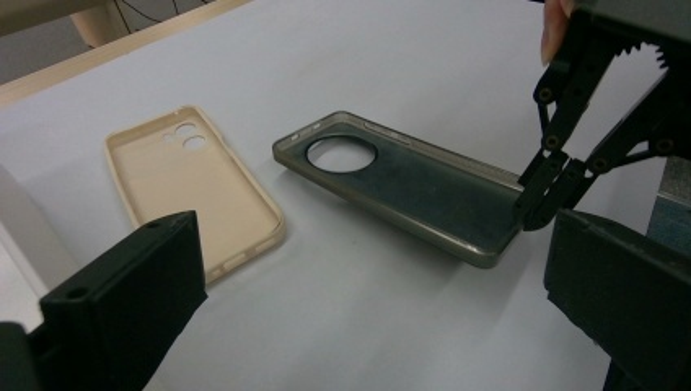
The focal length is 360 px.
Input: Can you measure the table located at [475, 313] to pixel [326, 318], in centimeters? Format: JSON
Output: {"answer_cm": 8}
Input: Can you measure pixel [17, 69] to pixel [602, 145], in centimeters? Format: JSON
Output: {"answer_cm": 240}
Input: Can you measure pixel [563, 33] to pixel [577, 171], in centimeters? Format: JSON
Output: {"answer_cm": 6}
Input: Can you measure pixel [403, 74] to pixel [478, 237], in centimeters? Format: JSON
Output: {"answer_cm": 23}
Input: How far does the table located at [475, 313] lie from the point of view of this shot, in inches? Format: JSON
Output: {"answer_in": 8}
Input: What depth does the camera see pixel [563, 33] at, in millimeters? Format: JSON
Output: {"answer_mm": 151}
